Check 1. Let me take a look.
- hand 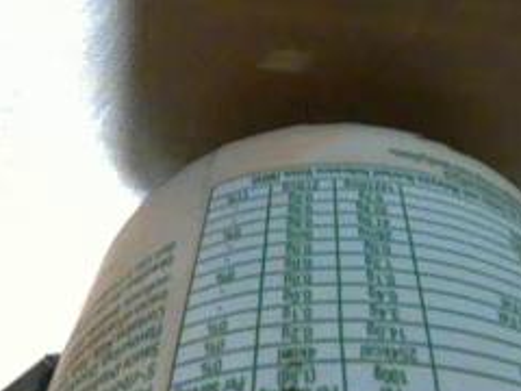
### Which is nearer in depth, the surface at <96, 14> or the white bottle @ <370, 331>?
white bottle @ <370, 331>

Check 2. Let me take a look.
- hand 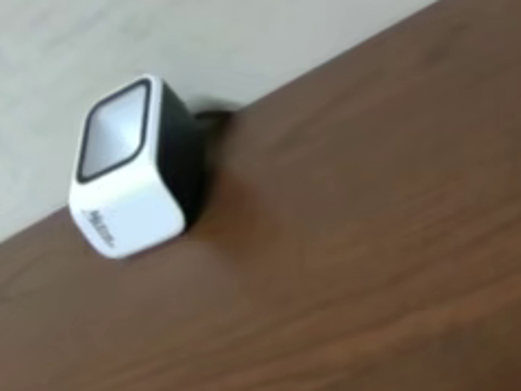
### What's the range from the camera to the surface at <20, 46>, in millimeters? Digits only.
634

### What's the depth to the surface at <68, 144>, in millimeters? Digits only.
692

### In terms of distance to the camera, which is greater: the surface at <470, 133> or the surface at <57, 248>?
surface at <57, 248>

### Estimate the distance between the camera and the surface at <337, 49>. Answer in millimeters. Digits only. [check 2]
611

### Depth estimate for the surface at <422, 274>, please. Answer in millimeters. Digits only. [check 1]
67

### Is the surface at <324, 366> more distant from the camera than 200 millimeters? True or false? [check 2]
True

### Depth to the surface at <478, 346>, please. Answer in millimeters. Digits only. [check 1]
61

